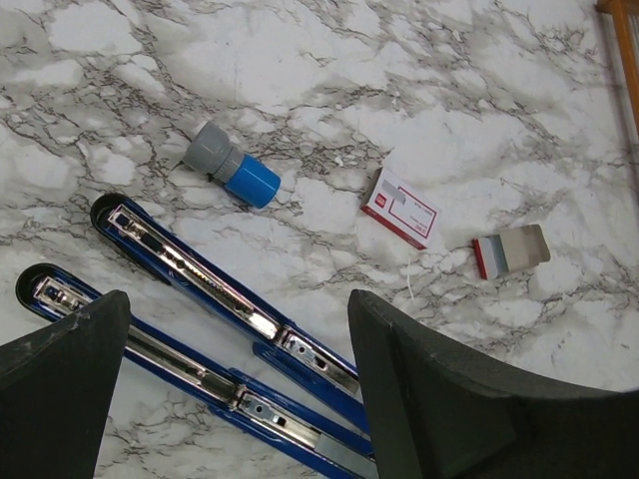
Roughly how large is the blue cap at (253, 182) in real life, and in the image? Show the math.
Physical size: about 3.0 cm
Edges: (236, 171), (273, 195)
Size in pixels = sqrt((273 - 236)^2 + (195 - 171)^2) = 44 px
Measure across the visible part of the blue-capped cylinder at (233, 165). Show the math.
Physical size: about 6.5 cm
Edges: (193, 139), (274, 193)
Size in pixels = sqrt((274 - 193)^2 + (193 - 139)^2) = 97 px
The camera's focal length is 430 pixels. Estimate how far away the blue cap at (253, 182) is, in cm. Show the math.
Distance from the camera = focal length * physical size / size in pixels = 430 * 3.0 / 44 = 29.3 cm
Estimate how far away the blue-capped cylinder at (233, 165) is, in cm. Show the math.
Distance from the camera = focal length * physical size / size in pixels = 430 * 6.5 / 97 = 28.8 cm
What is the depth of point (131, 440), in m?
0.265
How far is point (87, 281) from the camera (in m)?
0.268
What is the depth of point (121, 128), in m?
0.289
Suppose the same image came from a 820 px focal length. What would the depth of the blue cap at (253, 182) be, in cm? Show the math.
Distance from the camera = focal length * physical size / size in pixels = 820 * 3.0 / 44 = 55.9 cm
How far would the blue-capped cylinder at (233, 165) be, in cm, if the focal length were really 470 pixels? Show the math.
Distance from the camera = focal length * physical size / size in pixels = 470 * 6.5 / 97 = 31.5 cm
